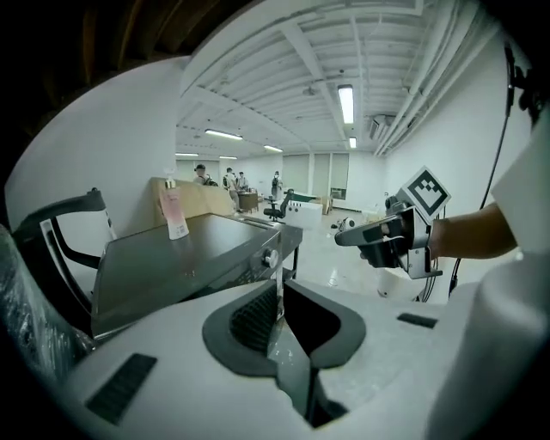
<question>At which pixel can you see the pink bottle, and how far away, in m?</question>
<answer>(x=174, y=210), 0.39 m</answer>
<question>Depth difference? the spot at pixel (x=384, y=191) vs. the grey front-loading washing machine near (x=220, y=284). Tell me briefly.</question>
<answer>I can't spot any grey front-loading washing machine.</answer>
